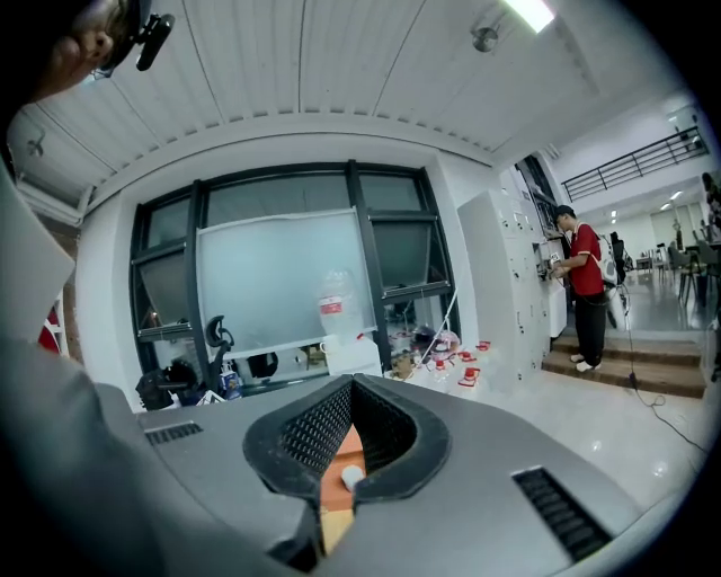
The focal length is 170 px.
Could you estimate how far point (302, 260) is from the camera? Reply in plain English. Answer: Somewhere near 1.47 m.
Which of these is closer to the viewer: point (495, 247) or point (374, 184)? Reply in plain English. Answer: Point (495, 247), I think.
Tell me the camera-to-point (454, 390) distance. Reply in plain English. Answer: That's 0.95 m.
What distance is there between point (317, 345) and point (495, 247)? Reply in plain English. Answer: Somewhere around 1.78 m.
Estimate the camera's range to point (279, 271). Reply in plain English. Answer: Roughly 1.42 m.
